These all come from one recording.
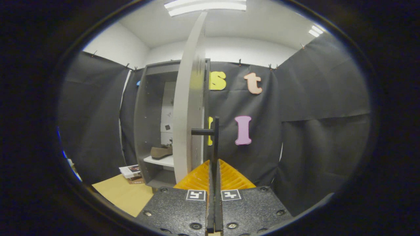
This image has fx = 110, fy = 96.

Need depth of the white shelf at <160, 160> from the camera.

51.8 centimetres

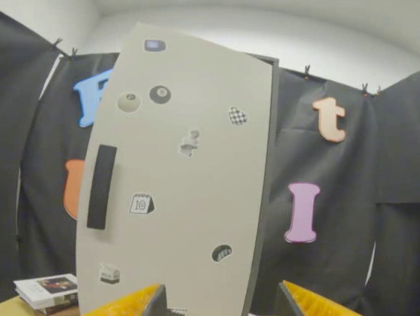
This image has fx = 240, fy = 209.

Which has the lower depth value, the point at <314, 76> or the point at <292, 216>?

The point at <292, 216>

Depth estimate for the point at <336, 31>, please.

140.5 centimetres

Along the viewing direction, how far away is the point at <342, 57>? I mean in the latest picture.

131.7 centimetres

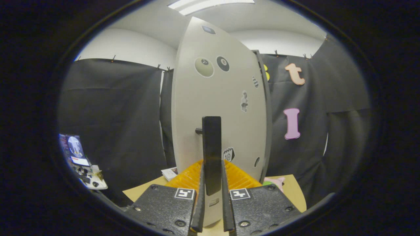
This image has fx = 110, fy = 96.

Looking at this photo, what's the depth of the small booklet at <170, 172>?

73.5 centimetres

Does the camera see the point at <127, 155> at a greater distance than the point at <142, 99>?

No

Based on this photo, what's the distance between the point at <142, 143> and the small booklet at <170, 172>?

47.9 centimetres

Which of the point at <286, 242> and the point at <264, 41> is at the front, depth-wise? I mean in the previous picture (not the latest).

The point at <286, 242>

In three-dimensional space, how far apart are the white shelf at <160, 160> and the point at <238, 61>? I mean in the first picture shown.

134.0 centimetres

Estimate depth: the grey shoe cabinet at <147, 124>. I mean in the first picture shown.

57.1 centimetres

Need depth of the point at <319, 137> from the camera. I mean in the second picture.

109.0 centimetres

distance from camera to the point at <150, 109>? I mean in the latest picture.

102.4 centimetres

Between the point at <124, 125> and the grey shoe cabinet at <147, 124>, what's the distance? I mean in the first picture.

64.6 centimetres

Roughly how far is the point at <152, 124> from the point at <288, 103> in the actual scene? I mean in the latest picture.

135.6 centimetres

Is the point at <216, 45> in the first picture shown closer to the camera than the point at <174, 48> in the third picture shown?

Yes

